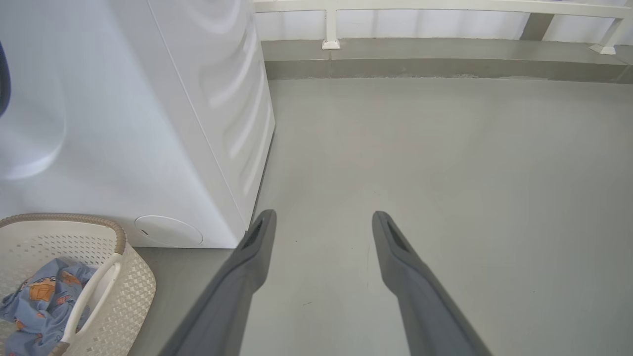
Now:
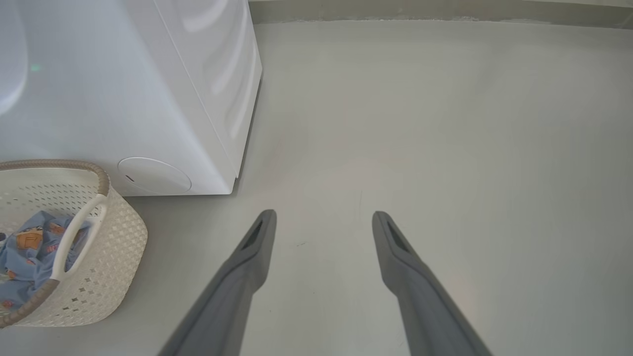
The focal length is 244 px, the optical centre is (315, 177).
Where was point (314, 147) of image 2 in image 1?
[322, 201]
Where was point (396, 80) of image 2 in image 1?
[401, 136]
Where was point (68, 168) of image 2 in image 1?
[88, 222]
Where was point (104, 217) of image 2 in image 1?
[117, 275]
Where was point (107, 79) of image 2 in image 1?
[136, 151]
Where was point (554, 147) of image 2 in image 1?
[560, 206]
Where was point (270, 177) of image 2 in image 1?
[279, 231]
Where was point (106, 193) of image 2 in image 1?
[122, 251]
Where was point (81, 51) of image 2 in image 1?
[116, 129]
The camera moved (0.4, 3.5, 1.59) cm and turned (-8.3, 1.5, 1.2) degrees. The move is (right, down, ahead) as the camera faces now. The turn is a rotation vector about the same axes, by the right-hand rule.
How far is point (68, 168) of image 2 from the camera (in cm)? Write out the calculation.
Match in image 1: (88, 222)
Lens distortion: too large to triangulate
Depth by eye ≈ 30.8 cm
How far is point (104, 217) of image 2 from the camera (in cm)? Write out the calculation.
Match in image 1: (117, 275)
Lens distortion: too large to triangulate
Depth by eye ≈ 27.8 cm
